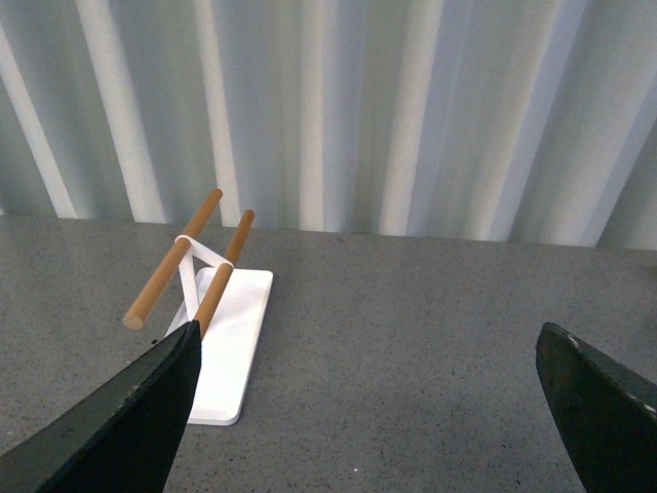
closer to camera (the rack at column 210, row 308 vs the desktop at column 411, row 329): the rack
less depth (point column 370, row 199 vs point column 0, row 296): point column 0, row 296
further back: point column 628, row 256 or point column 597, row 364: point column 628, row 256
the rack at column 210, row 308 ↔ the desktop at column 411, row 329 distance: 260 millimeters
